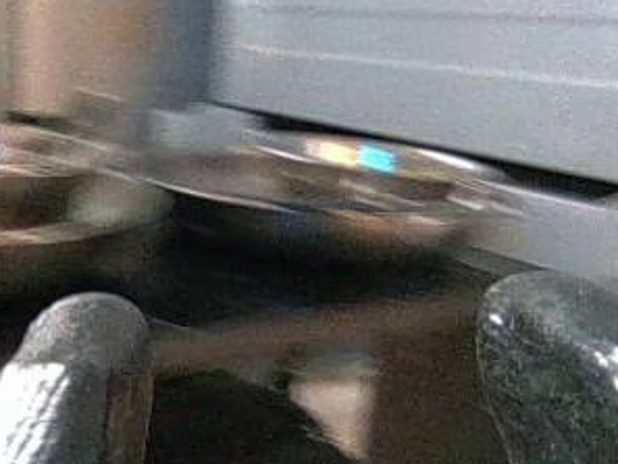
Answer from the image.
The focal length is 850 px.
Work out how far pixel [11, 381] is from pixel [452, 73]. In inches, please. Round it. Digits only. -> 19
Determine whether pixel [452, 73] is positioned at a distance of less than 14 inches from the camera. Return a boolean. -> False
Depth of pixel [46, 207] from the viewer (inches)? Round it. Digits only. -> 11
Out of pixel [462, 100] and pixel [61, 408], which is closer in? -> pixel [61, 408]
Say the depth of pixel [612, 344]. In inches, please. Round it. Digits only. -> 3
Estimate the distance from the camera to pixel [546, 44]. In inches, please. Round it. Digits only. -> 19
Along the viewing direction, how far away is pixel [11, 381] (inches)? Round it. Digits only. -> 3
